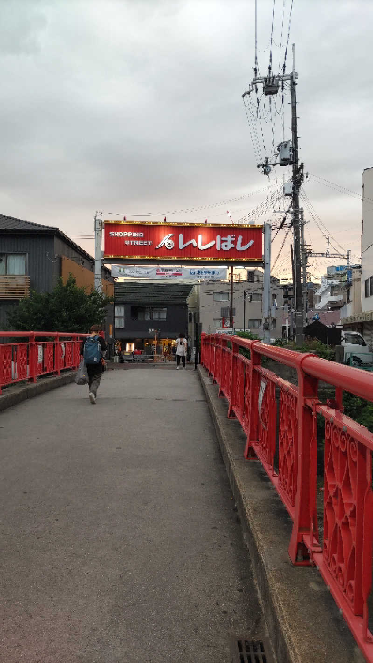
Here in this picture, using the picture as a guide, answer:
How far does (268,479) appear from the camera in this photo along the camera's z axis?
3.80m

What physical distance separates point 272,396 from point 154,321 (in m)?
52.8

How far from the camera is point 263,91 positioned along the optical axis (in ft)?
85.3

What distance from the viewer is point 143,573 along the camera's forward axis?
2.84 metres

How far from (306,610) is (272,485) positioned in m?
1.61

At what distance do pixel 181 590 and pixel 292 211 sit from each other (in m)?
22.9

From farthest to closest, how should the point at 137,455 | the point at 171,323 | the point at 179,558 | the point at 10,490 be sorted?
the point at 171,323 → the point at 137,455 → the point at 10,490 → the point at 179,558

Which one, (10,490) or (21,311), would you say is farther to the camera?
(21,311)

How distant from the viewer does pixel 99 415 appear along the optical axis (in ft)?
25.5

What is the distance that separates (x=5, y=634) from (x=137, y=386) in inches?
376

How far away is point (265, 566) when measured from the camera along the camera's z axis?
2416 millimetres

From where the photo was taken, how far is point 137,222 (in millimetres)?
27703

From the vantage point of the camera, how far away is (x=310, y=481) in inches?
94.3

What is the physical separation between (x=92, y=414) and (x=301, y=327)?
656 inches

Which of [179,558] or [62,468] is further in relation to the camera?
[62,468]

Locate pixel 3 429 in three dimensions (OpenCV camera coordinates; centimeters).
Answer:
(-260, 139, 674)

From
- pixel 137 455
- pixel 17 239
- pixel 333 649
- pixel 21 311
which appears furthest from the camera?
pixel 17 239

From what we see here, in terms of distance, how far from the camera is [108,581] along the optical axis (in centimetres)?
274

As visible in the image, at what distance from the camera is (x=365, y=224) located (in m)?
32.9

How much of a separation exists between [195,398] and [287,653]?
26.9ft

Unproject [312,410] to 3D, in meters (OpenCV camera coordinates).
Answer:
(0.60, 0.38, 2.28)

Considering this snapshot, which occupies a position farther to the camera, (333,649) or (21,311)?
(21,311)

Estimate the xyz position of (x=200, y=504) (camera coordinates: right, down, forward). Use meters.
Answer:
(0.12, 1.46, 4.01)
